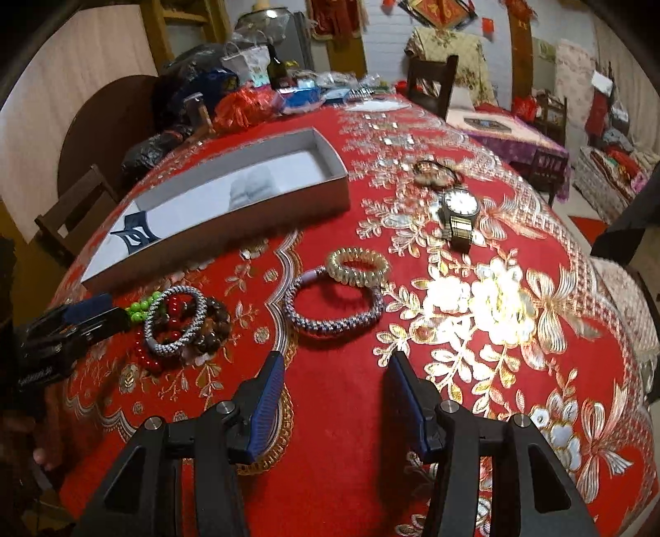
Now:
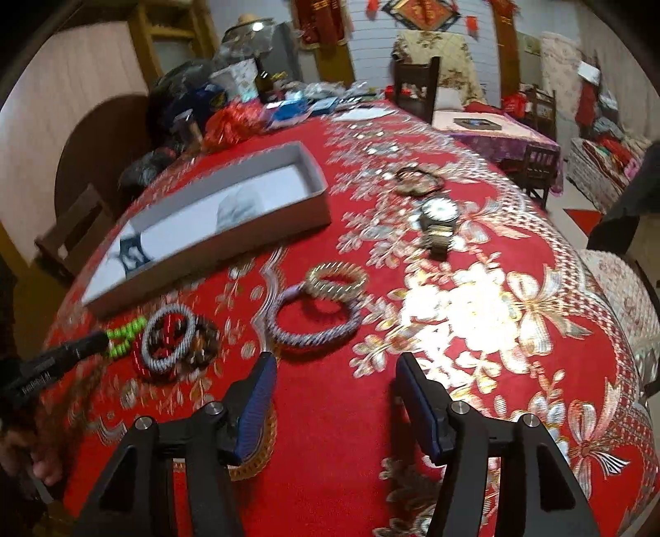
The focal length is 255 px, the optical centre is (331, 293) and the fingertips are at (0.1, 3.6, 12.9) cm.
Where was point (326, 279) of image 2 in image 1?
[347, 264]
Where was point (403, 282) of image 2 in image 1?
[426, 272]
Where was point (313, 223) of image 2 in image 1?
[331, 207]
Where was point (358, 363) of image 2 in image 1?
[382, 352]
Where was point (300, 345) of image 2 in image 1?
[320, 331]
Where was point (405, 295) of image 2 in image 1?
[427, 285]
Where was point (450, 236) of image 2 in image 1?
[471, 230]
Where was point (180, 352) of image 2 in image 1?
[187, 336]
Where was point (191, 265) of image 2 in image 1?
[199, 245]
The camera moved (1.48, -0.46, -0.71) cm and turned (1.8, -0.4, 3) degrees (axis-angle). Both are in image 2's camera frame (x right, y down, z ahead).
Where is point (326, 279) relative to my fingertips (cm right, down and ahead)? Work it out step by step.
Match in image 1: (347, 264)
Lens distortion: small
Without the rotation = (347, 264) rotated by (-1.8, 0.4, -3) degrees = (347, 271)
Shift in x = 347 − 326 = 21 px
Pixels from centre = 347 − 331 = 16 px
Depth = (focal length × move right − pixels from centre × move ahead) ÷ shift = (255 × 1.48 − 16 × (-0.71)) ÷ 21 = (377.4 − (-11.36)) ÷ 21 = 388.76 ÷ 21 = 18.5 cm
Right of the camera = (x − centre x) × depth ÷ focal length = (326 − 331) × 18.5 ÷ 255 = -0.4 cm
Down from the camera = (y − centre y) × depth ÷ focal length = (279 − 293) × 18.5 ÷ 255 = -1.0 cm
From the fingertips = (right, down, depth) − fingertips = (-0.4, -1.0, 18.5) − (0.1, 3.6, 12.9) = (-0.5, -4.6, 5.6) cm
Between the fingers? no
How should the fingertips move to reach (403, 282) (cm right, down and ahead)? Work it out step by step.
Match in image 1: (426, 272)
Lens distortion: too large to triangulate
Depth ≈ 17.1 cm
Right of the camera = (x − centre x) × depth ÷ focal length = (403 − 331) × 17.1 ÷ 255 = 4.8 cm
Down from the camera = (y − centre y) × depth ÷ focal length = (282 − 293) × 17.1 ÷ 255 = -0.7 cm
From the fingertips = (right, down, depth) − fingertips = (4.8, -0.7, 17.1) − (0.1, 3.6, 12.9) = (4.7, -4.3, 4.2) cm
Between the fingers? no
